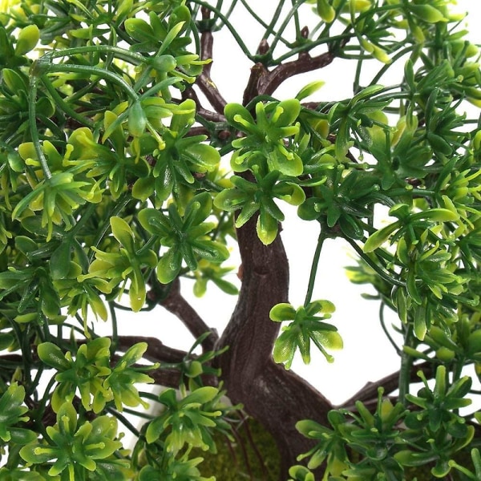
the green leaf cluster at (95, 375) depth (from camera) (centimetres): 37.4
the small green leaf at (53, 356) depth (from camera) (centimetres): 37.9
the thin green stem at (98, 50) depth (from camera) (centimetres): 31.3
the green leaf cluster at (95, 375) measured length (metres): 0.041
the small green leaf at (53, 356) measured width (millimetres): 7
